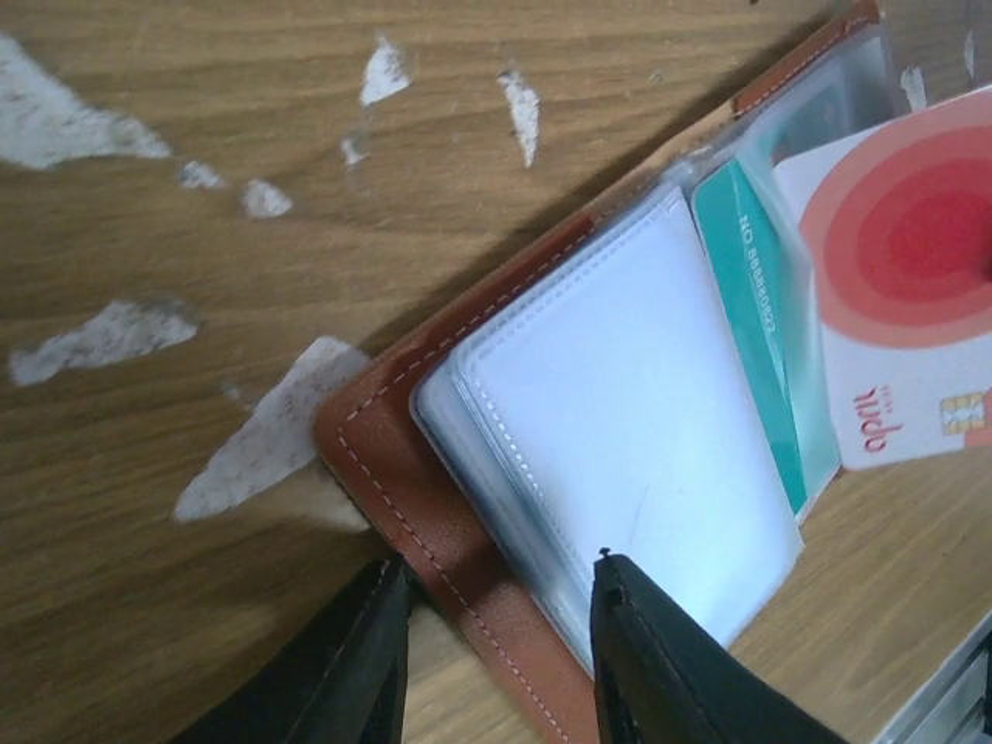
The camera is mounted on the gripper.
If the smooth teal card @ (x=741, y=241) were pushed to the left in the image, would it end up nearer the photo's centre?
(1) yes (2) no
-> 1
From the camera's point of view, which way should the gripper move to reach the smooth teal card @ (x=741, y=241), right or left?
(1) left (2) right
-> 2
